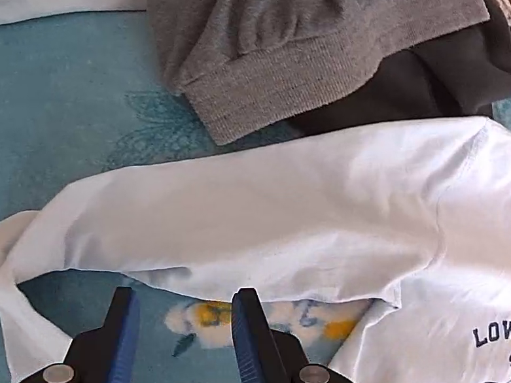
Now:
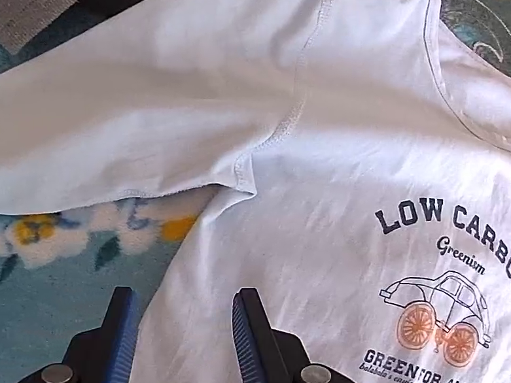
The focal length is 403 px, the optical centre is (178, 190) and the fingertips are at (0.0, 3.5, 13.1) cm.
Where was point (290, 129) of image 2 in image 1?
[438, 263]
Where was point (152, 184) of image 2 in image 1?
[333, 293]
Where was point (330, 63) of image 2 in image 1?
[460, 203]
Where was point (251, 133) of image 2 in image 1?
[414, 263]
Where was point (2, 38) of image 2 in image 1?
[215, 128]
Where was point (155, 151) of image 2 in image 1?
[338, 265]
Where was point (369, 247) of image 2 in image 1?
[466, 356]
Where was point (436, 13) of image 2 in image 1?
out of view
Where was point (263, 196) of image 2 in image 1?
[403, 310]
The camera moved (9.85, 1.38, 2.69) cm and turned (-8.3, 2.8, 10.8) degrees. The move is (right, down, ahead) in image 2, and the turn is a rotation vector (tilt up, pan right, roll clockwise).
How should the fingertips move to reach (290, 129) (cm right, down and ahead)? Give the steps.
In image 1: (438, 263)
Lens distortion: too large to triangulate
Estimated depth ≈ 19.5 cm
Right of the camera ≈ 5.6 cm
Down from the camera ≈ -3.1 cm
Offset = (right, down, depth) − fingertips = (5.6, -3.1, 19.5) − (0.0, 3.5, 13.1) = (5.6, -6.6, 6.4) cm
Between the fingers? no
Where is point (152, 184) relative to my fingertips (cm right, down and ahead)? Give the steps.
In image 1: (333, 293)
Lens distortion: too large to triangulate
Estimated depth ≈ 20.1 cm
Right of the camera = (x − centre x) × depth ÷ focal length = (152 − 178) × 20.1 ÷ 403 = -1.3 cm
Down from the camera = (y − centre y) × depth ÷ focal length = (184 − 190) × 20.1 ÷ 403 = -0.3 cm
Offset = (right, down, depth) − fingertips = (-1.3, -0.3, 20.1) − (0.0, 3.5, 13.1) = (-1.3, -3.8, 7.0) cm
Between the fingers? no
